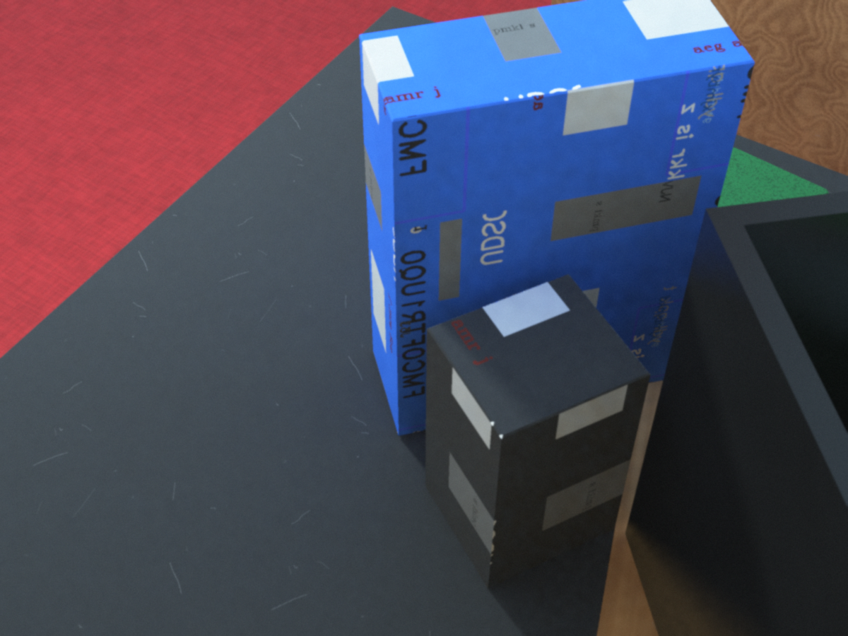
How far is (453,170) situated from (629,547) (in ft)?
0.699

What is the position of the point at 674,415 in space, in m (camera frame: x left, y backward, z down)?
(-0.102, -0.490, 0.040)

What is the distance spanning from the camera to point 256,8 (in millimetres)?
1959

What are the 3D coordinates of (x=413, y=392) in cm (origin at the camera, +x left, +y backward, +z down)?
(0.6, -60.4, 3.7)

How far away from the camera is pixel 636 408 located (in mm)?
516

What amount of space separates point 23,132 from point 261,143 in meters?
1.092

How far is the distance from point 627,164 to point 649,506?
0.506ft

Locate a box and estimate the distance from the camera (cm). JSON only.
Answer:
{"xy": [530, 426], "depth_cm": 48.3}

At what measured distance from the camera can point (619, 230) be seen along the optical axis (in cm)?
55.2

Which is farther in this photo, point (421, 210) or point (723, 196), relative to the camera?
point (723, 196)

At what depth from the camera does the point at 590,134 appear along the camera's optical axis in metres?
0.503

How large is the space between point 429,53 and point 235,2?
1.560 meters

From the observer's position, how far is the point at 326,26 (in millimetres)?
1928

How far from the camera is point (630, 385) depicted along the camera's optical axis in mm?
499

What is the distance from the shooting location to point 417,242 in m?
0.524

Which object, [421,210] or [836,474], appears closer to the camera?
[836,474]

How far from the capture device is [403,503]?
1.978 feet

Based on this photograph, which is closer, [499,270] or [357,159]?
[499,270]
